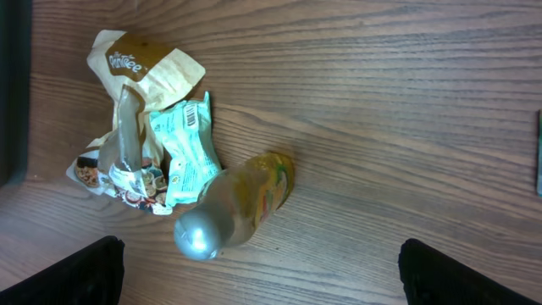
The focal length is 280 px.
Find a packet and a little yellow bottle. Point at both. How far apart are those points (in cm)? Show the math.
Packet: at (149, 74), depth ≈ 29.1 cm
Little yellow bottle: at (241, 196), depth ≈ 19.1 cm
Gap across the image ≈ 15.6 cm
Depth gap = 29.1 - 19.1 = 10.0 cm
Distance = √(gap across the image² + depth gap²) = √(15.6² + 10.0²) = 18.5 cm
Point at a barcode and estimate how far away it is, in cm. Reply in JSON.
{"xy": [190, 108], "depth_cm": 30.8}
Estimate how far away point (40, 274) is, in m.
0.066
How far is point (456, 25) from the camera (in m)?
0.243
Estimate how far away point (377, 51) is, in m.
0.265
